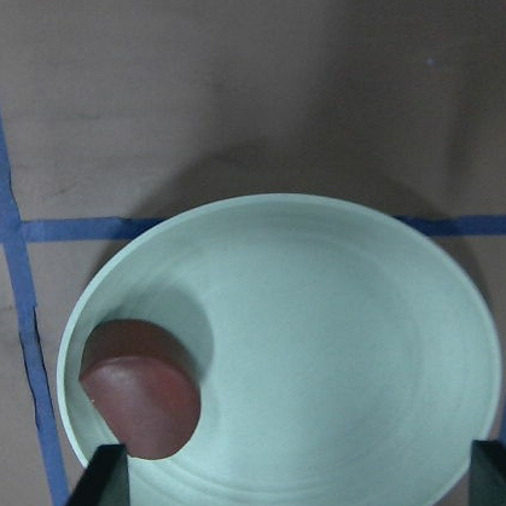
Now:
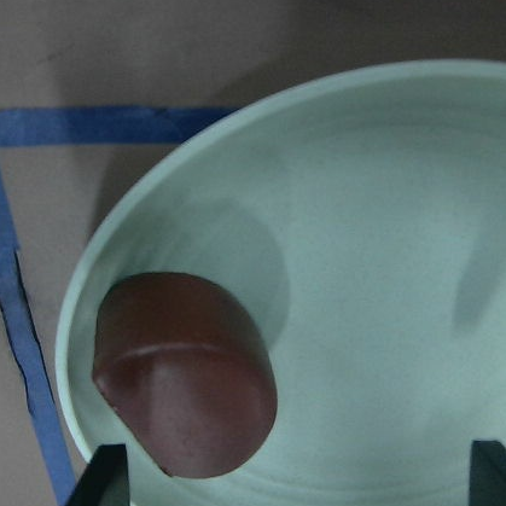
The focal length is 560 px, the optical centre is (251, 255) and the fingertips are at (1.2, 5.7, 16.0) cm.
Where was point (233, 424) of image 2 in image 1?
[171, 413]
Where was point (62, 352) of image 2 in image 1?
[61, 368]
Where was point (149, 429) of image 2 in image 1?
[114, 415]
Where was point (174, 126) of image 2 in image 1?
[135, 229]
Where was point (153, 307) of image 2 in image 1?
[120, 337]
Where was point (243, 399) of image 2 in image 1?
[177, 395]
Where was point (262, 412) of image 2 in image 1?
[190, 406]
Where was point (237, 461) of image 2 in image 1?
[176, 445]
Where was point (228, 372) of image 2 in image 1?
[167, 377]
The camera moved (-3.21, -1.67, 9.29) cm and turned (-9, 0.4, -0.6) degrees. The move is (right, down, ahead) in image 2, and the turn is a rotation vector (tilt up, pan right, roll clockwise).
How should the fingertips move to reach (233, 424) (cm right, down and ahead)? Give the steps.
In image 1: (171, 413)
Lens distortion: small
With the camera's turn undone = (171, 413) rotated by (9, -0.4, 0.6) degrees = (168, 321)
Disparity in y = 321 - 424 = -103 px
Pixels from centre = 321 - 255 = 66 px
Depth = (focal length * move down - pixels from centre * move ahead) / disparity = (560 * (-1.67) - 66 * 9.29) / (-103) = (-935.2 - 613.14) / (-103) = -1548.34 / (-103) = 15.0 cm
Right of the camera = (x - centre x) * depth / focal length = (233 - 251) * 15.0 / 560 = -0.5 cm
Down from the camera = (y - centre y) * depth / focal length = (424 - 255) * 15.0 / 560 = 4.5 cm
Offset = (right, down, depth) - fingertips = (-0.5, 4.5, 15.0) - (1.2, 5.7, 16.0) = (-1.7, -1.2, -1.0) cm
Between the fingers? maybe
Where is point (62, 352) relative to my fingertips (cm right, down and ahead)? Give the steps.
In image 1: (61, 368)
Lens distortion: small
With the camera's turn undone = (61, 368) rotated by (9, -0.4, 0.6) degrees = (60, 277)
Disparity in y = 277 - 352 = -75 px
Pixels from centre = 277 - 255 = 22 px
Depth = (focal length * move down - pixels from centre * move ahead) / disparity = (560 * (-1.67) - 22 * 9.29) / (-75) = (-935.2 - 204.38) / (-75) = -1139.58 / (-75) = 15.2 cm
Right of the camera = (x - centre x) * depth / focal length = (62 - 251) * 15.2 / 560 = -5.1 cm
Down from the camera = (y - centre y) * depth / focal length = (352 - 255) * 15.2 / 560 = 2.6 cm
Offset = (right, down, depth) - fingertips = (-5.1, 2.6, 15.2) - (1.2, 5.7, 16.0) = (-6.3, -3.1, -0.8) cm
Between the fingers? no
